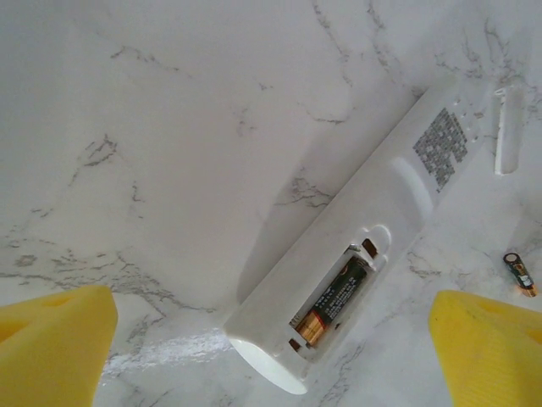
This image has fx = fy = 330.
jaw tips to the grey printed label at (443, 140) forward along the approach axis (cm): 10.3
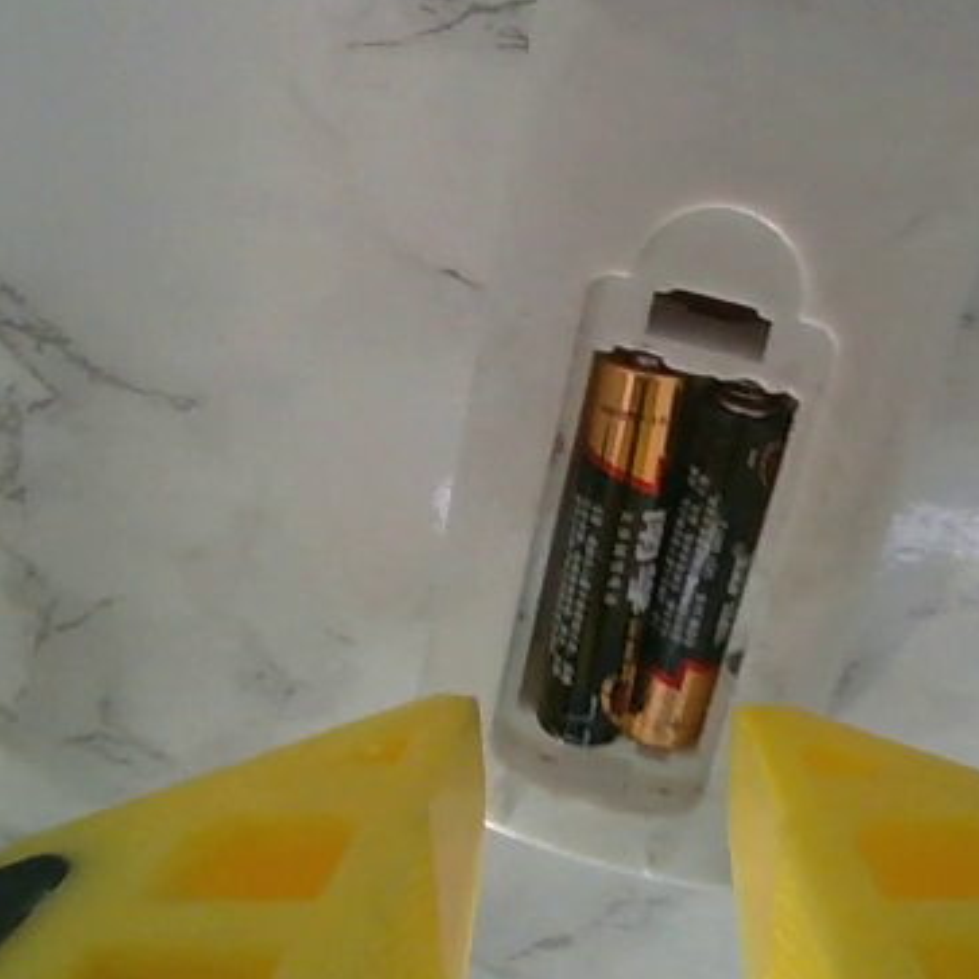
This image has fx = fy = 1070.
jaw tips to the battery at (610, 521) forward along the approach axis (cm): 2.5
